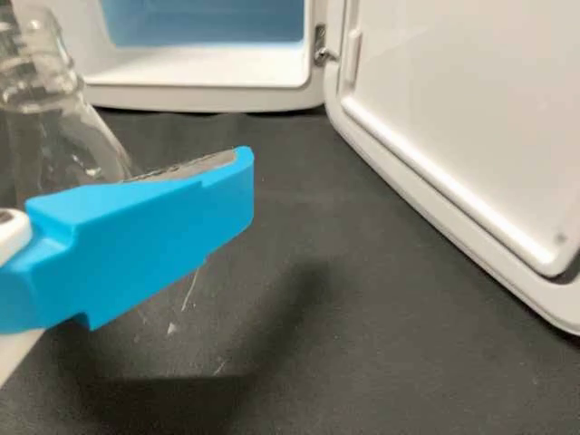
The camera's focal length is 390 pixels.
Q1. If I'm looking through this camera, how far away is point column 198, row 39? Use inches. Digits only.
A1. 18.6

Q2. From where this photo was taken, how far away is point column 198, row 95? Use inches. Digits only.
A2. 15.2

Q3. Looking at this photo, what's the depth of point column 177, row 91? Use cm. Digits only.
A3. 38.6

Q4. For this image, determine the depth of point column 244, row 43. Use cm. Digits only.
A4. 47.0

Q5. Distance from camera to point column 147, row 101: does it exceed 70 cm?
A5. no

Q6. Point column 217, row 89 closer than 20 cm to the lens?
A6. no

